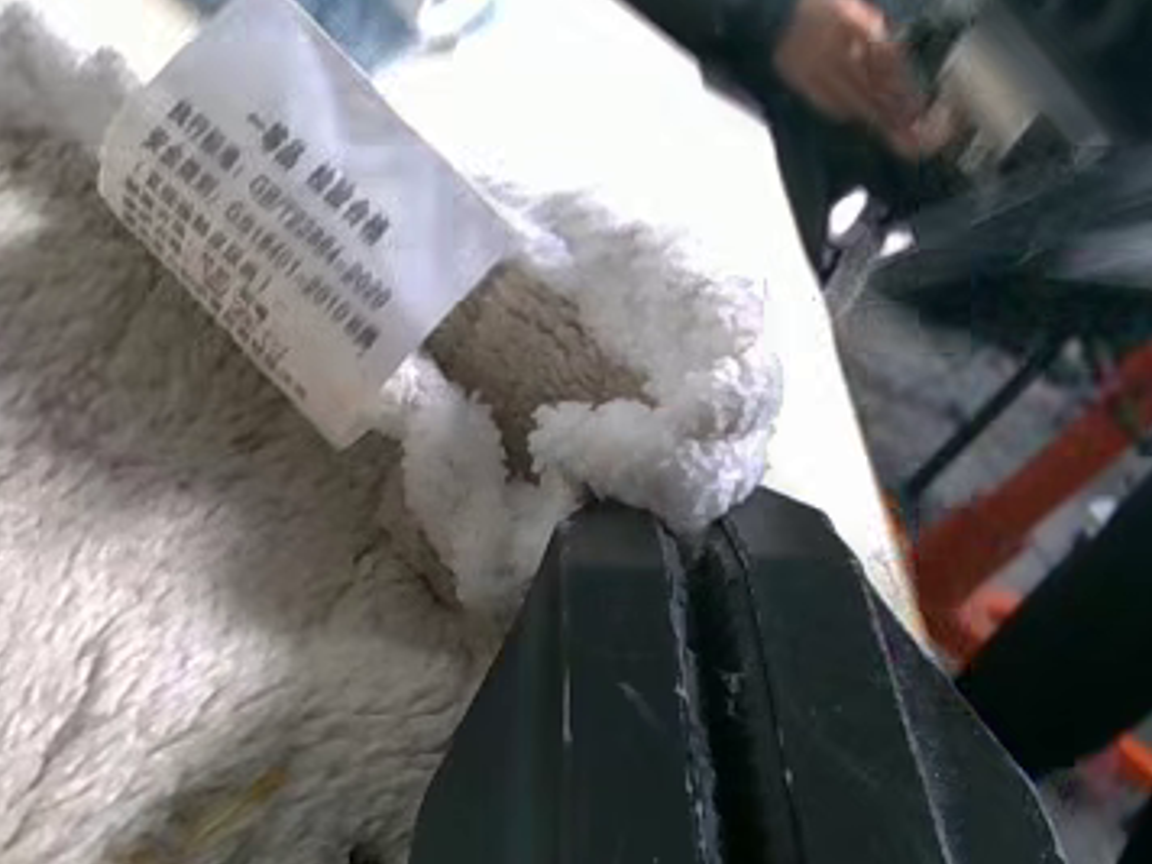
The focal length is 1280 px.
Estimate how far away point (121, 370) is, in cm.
11.4
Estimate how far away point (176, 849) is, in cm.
8.7
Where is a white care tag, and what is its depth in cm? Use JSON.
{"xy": [292, 202], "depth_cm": 10.2}
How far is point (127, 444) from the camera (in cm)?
11.1
